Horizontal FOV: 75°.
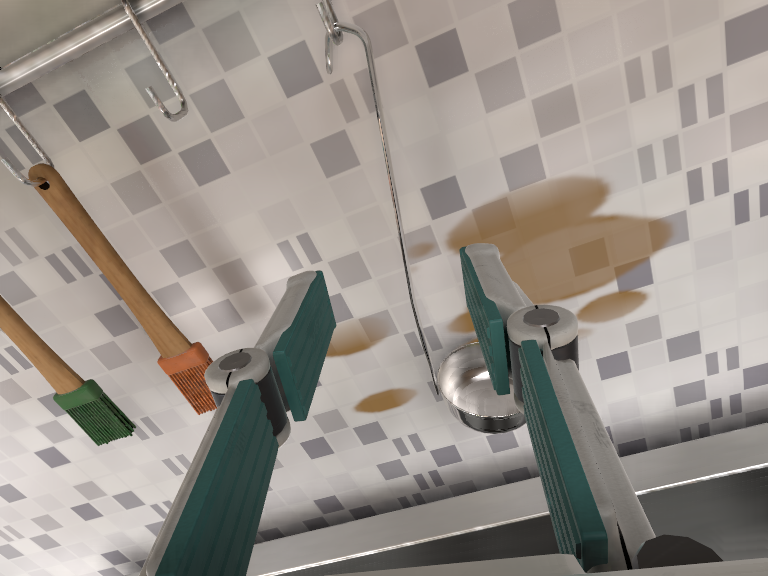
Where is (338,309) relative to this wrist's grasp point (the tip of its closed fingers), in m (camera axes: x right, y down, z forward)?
(-0.042, 0.011, 0.252)

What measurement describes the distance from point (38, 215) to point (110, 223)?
0.178 feet

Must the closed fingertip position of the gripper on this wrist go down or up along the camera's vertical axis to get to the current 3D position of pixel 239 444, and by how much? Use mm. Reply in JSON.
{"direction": "down", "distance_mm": 26}

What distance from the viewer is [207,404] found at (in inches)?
15.43

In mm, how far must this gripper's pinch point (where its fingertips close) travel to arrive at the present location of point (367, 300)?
247

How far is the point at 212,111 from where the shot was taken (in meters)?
0.339

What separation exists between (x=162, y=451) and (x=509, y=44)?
496 mm

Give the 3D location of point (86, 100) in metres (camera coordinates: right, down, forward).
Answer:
(-0.201, -0.127, 0.337)

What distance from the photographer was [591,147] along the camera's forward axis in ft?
1.141

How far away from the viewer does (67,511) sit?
1.908 ft

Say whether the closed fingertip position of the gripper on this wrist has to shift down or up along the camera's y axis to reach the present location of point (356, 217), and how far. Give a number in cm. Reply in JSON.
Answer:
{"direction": "up", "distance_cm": 6.1}

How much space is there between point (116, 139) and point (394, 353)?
0.899ft

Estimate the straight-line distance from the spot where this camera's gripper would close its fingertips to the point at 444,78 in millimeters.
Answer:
214

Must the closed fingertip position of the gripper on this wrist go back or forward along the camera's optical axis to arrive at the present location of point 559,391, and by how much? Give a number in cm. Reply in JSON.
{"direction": "back", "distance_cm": 7.3}

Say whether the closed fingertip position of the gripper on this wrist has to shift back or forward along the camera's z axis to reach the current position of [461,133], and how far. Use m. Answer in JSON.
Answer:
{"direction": "forward", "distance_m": 0.172}

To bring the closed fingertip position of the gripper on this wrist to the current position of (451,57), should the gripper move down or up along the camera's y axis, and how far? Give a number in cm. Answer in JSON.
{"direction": "up", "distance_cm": 15.5}

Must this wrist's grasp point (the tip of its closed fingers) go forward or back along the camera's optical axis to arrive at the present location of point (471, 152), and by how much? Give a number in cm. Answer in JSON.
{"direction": "forward", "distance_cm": 17.9}

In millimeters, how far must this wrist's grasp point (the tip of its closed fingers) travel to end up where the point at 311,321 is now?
29

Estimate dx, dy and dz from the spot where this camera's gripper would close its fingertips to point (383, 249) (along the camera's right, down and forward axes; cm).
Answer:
(-0.4, -3.8, 22.1)

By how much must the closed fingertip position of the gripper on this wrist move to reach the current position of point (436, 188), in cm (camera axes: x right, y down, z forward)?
(3.5, -8.0, 19.3)
